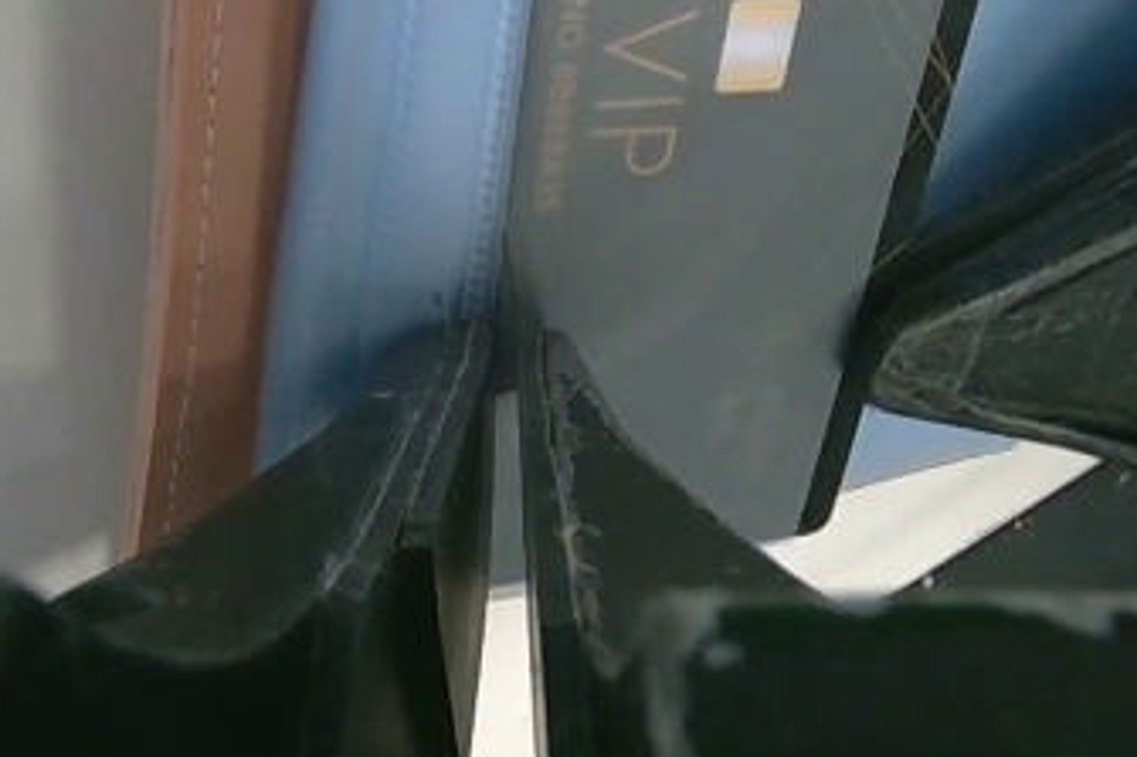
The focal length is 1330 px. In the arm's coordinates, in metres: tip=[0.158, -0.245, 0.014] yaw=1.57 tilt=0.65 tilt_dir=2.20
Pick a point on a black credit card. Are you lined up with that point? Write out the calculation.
Black credit card: pixel (731, 117)
Where the gripper would land if it went straight down: (460, 303)
Gap right in the image ≈ 0.030 m
Gap up in the image ≈ 0.020 m
Image right, in the arm's axes = (cos(yaw), sin(yaw)) = (cos(1.57), sin(1.57)) = (0.001, 1.000)
Image up, in the arm's axes = (-sin(yaw), cos(yaw)) = (-1.000, 0.001)
Move = gap right · image right + gap up · image up = 0.030 · (0.001, 1.000) + 0.020 · (-1.000, 0.001) = (-0.020, 0.030) m
Target = tip + move = (0.158, -0.245) + (-0.020, 0.030) = (0.138, -0.215) m
Distance to move = √((-0.020)² + 0.030²) = 0.036 m
Lined up (within 0.02 m)? 0.036 ≥ 0.02, so no
